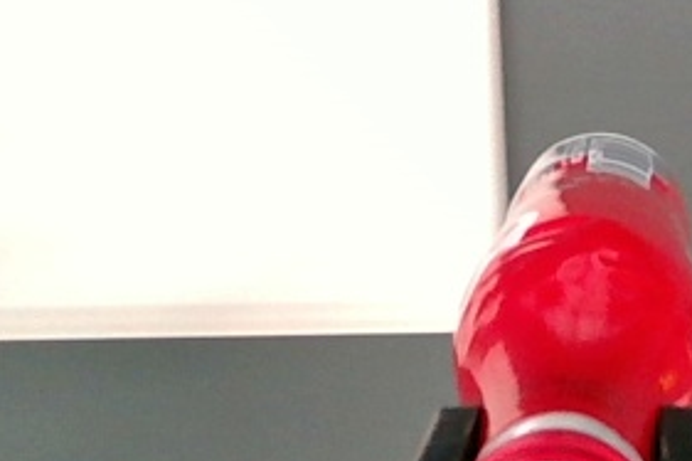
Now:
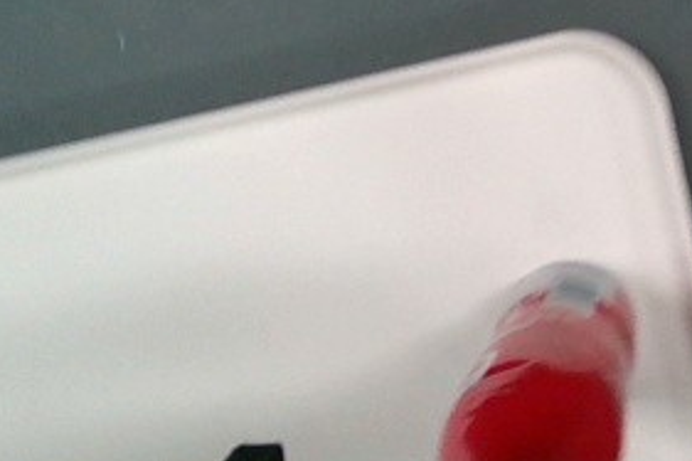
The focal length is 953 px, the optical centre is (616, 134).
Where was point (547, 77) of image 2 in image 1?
out of view
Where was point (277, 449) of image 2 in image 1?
on the gripper
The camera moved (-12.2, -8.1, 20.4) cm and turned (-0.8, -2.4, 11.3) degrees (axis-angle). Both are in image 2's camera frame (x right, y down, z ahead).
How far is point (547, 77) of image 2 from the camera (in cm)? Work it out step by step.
Same point in image 1: out of view, so can't triangulate
Depth ≈ 29.3 cm
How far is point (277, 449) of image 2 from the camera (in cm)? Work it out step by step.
Same point in image 1: it moves with the camera, so can't triangulate
Depth ≈ 14.0 cm
